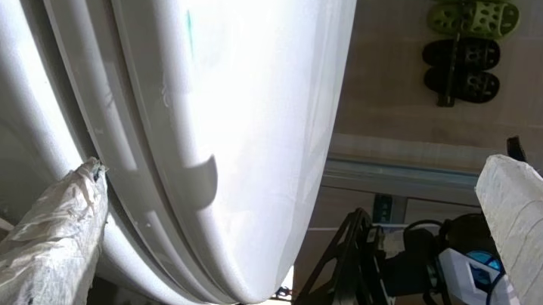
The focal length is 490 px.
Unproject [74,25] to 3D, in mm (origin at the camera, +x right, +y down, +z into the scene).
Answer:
(-46, -29, 116)

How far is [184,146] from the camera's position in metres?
0.137

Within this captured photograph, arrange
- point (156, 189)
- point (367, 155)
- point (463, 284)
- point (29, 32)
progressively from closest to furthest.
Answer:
point (29, 32) → point (156, 189) → point (463, 284) → point (367, 155)

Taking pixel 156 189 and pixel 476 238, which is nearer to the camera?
pixel 156 189

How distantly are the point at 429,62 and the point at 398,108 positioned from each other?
6.53 inches

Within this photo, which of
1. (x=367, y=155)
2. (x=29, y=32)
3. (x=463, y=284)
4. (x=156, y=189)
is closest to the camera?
(x=29, y=32)

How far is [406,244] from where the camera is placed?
2.020 feet

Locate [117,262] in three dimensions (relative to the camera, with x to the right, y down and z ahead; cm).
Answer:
(-5.4, 3.9, 16.8)

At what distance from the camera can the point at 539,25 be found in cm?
147.8

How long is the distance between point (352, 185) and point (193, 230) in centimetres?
117.5

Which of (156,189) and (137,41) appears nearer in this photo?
(137,41)

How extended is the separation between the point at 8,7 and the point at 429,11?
1.587 m

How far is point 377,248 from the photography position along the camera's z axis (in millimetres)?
627

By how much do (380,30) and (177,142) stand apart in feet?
5.163

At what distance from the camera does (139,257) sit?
17.0 centimetres

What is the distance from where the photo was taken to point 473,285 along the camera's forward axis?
1.897 ft

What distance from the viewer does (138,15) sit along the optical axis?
0.114 meters

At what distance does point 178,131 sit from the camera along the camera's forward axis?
13.4 centimetres

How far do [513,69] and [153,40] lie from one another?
5.237ft

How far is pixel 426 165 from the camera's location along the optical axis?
1.236 metres

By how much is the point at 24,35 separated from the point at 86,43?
0.014 meters

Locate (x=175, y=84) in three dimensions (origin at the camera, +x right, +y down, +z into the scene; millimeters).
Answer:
(-24, -17, 125)

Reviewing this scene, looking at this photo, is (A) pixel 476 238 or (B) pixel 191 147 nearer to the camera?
(B) pixel 191 147
